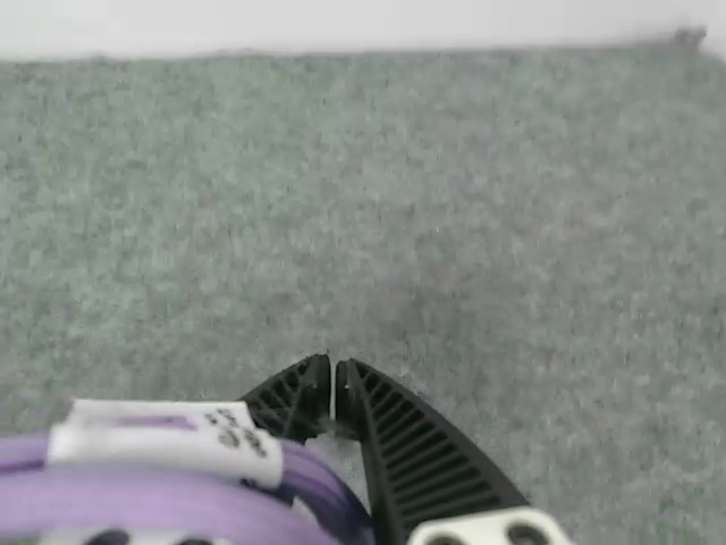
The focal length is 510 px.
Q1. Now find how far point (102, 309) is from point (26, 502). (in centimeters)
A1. Roughly 22.4 centimeters.

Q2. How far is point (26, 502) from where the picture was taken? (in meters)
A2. About 0.061 meters.

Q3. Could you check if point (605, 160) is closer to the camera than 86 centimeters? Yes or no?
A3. Yes

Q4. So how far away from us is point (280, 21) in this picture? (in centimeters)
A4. It's 36.1 centimeters away.

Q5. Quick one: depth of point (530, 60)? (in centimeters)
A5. Looks like 40.4 centimeters.

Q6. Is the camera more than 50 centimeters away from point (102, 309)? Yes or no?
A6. No

